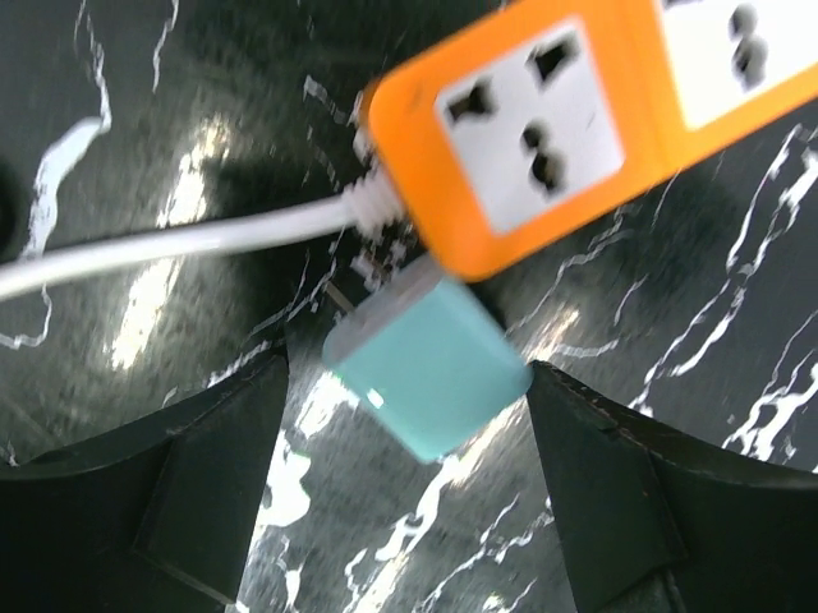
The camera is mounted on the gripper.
For my lab report, what is the width of the plug at <427, 360>?
1.6 inches
How far off is the orange socket strip at <660, 130> from the plug at <427, 360>?
3.0 inches
the depth at the plug at <427, 360>?
5.1 inches
